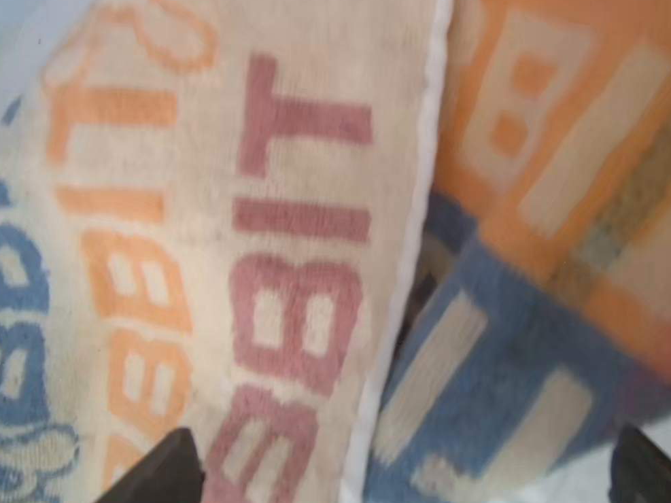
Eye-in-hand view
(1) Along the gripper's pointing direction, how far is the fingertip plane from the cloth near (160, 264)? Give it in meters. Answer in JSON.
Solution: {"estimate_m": 0.058}
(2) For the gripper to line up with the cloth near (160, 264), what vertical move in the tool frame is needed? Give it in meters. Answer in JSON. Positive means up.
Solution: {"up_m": 0.004}
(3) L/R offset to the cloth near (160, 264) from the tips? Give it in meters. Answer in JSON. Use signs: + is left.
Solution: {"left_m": 0.075}
